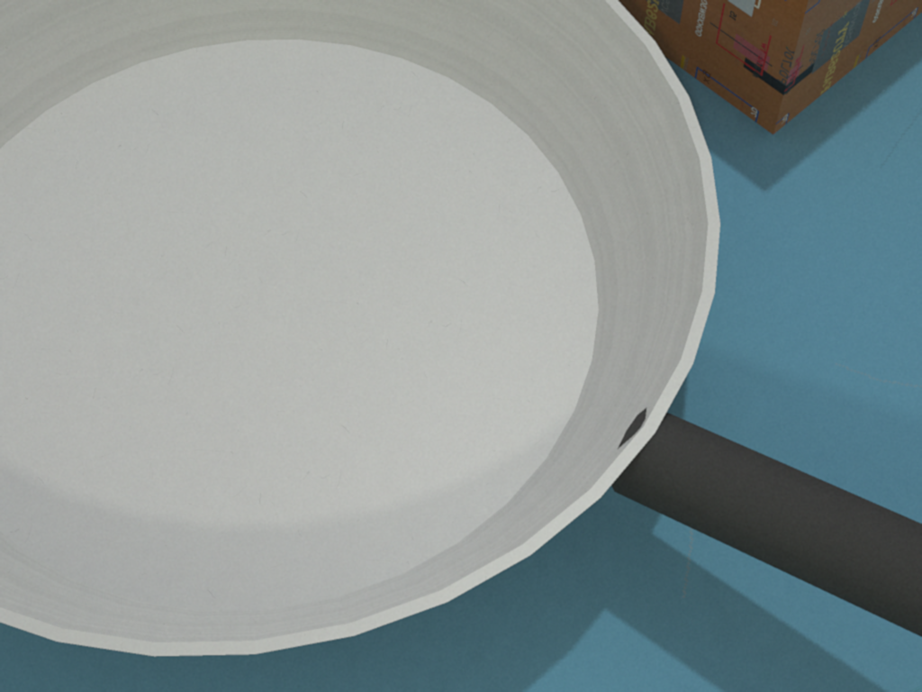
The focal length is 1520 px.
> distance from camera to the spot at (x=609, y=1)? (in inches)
16.4
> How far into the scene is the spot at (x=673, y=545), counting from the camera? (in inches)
14.9
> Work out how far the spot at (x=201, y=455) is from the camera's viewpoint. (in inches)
15.2
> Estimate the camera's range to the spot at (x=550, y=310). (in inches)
16.2
